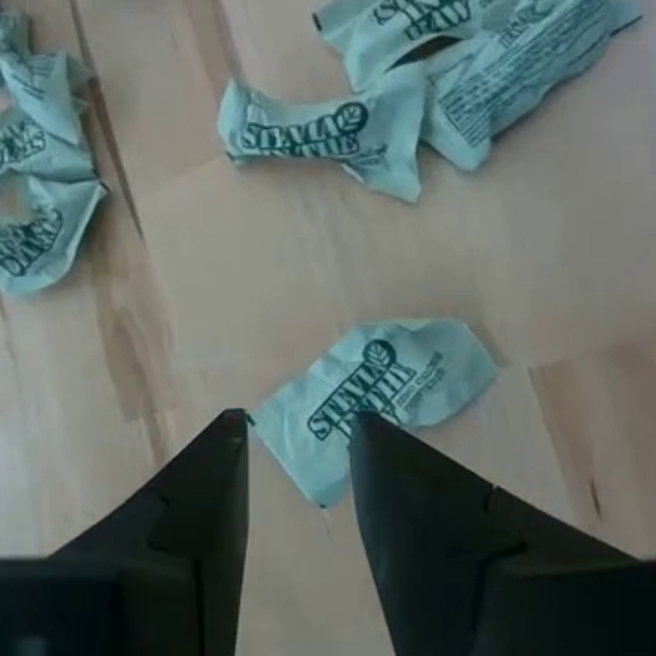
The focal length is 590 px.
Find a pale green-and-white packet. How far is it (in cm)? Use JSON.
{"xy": [407, 367], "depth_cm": 14.4}
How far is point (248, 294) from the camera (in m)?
0.16
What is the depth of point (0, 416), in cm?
19.2
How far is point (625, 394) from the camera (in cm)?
13.3
